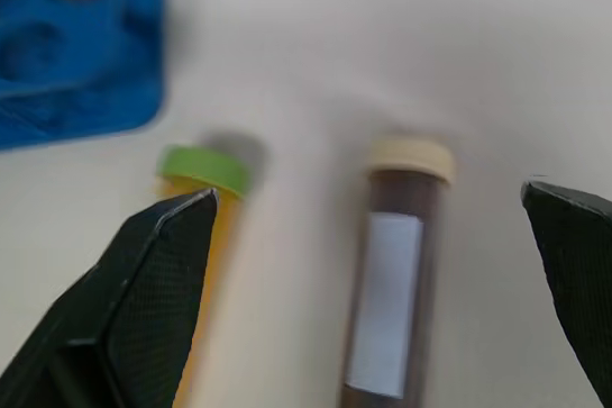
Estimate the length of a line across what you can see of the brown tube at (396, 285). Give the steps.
Actual size ~ 2.5 cm
Opposite edges: (356, 280), (432, 290)
Size in pixels = sqrt((432 - 356)**2 + (290 - 280)**2) = 77 px
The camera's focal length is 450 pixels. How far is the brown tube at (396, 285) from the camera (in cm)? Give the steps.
Distance = focal length * actual size / size in pixels = 450 * 2.5 / 77 = 14.6 cm
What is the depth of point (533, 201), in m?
0.095
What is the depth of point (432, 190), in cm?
15.7
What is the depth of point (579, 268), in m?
0.078
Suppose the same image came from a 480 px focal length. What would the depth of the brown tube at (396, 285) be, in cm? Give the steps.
Distance = focal length * actual size / size in pixels = 480 * 2.5 / 77 = 15.6 cm
